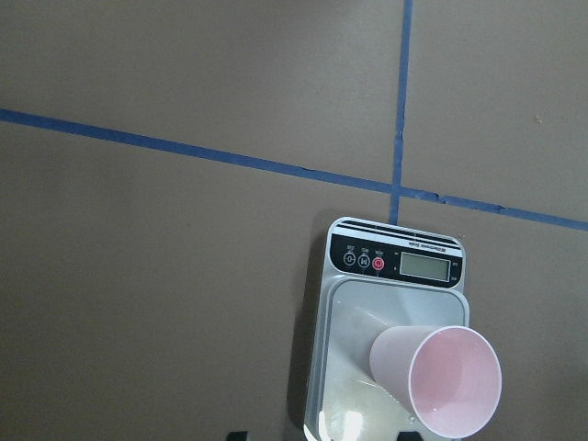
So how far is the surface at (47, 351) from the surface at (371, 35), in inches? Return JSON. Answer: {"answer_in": 17}
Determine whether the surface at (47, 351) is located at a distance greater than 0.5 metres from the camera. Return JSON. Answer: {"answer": false}
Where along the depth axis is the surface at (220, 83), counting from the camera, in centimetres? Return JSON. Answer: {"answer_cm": 40}
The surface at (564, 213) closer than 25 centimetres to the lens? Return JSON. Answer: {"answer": false}
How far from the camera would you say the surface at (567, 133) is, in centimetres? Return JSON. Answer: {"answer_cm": 51}
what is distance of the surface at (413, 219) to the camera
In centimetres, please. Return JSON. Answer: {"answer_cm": 44}
